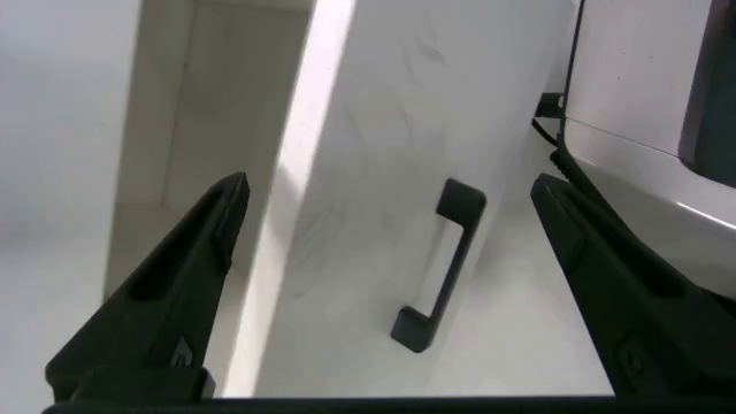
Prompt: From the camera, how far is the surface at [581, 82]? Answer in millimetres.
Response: About 348 mm.

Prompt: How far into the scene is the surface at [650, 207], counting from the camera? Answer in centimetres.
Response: About 32.7 cm.

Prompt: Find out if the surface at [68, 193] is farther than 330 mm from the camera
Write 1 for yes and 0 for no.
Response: 0

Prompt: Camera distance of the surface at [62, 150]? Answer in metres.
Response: About 0.185 m.

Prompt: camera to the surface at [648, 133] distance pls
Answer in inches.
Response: About 12.6 in.

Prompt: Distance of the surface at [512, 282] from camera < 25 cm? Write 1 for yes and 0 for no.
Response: 0

